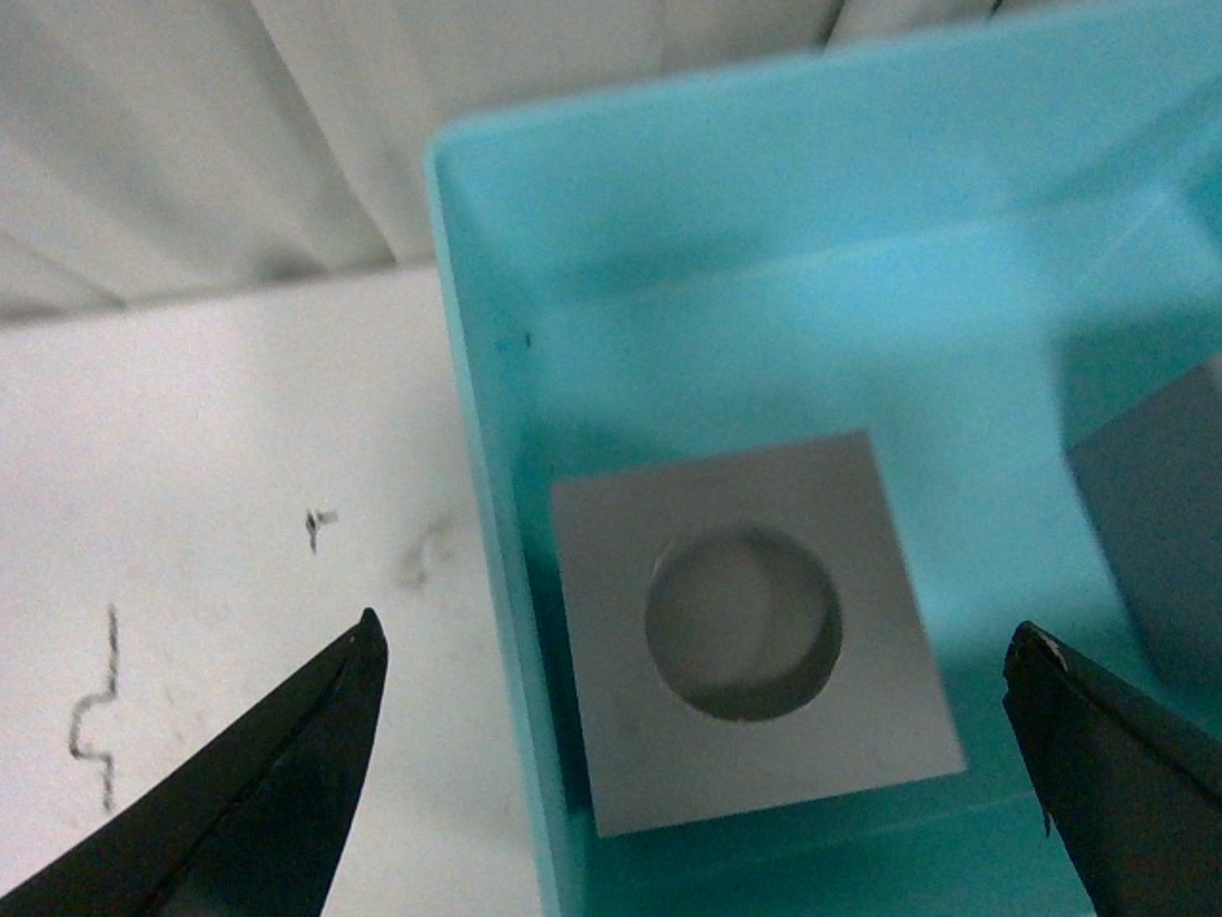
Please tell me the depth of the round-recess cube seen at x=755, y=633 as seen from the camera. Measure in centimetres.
~20.3 cm
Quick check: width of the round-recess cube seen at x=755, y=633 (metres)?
~0.087 m
